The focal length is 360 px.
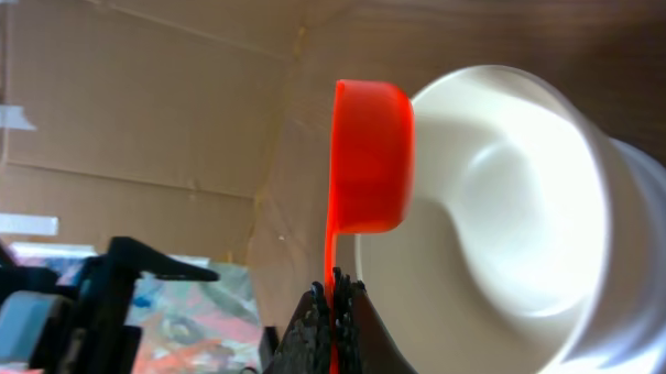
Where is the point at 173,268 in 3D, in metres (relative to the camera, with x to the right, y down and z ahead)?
(-0.135, 0.069, 0.297)

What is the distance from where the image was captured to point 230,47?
85.3 cm

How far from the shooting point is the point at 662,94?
19.8cm

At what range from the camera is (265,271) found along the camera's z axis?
0.839 m

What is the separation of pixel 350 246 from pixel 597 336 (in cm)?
35.4

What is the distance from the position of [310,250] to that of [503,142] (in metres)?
0.427

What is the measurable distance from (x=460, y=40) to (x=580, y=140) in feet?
0.851

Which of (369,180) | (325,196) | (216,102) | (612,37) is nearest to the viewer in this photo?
(369,180)

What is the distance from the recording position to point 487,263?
0.752ft

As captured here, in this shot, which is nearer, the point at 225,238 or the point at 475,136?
the point at 475,136

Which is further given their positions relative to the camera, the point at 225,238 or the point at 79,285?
the point at 225,238

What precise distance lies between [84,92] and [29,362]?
772 mm

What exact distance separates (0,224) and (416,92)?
3.296 ft

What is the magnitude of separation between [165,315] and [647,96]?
1.169 meters

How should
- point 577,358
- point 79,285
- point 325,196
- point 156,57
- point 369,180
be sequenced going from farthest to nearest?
1. point 156,57
2. point 325,196
3. point 79,285
4. point 577,358
5. point 369,180

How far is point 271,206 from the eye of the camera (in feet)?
2.877

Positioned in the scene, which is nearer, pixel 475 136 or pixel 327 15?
pixel 475 136

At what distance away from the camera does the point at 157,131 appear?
2.837 feet

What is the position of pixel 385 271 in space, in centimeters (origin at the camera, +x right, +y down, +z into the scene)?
(3.8, 6.0, 25.6)

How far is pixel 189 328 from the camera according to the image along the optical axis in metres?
1.095

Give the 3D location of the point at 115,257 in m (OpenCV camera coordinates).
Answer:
(-0.175, 0.057, 0.281)

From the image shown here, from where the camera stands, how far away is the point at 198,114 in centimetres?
88.4

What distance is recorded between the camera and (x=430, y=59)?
0.389 metres
